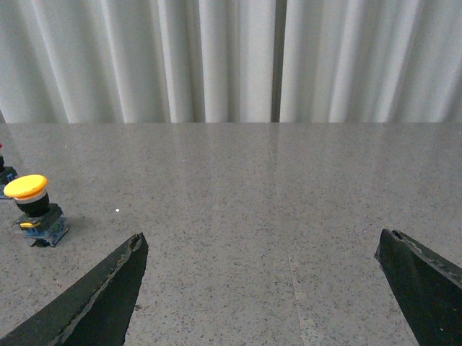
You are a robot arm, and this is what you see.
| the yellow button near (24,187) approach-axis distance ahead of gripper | 17.0 cm |
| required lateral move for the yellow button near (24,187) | left |
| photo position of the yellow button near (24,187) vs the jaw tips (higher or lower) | higher |
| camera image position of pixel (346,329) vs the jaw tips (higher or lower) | lower |
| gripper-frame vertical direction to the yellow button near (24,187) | down |
